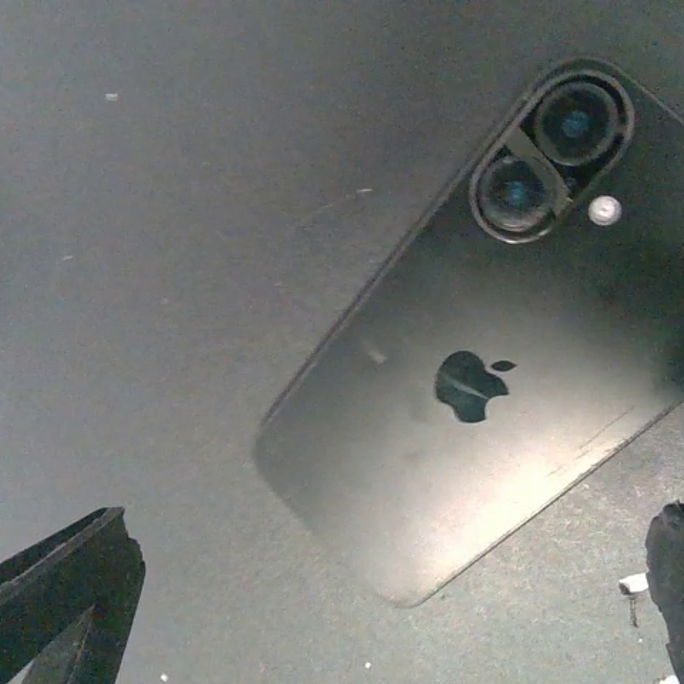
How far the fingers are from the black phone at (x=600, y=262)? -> I'd put it at 3.0 in.
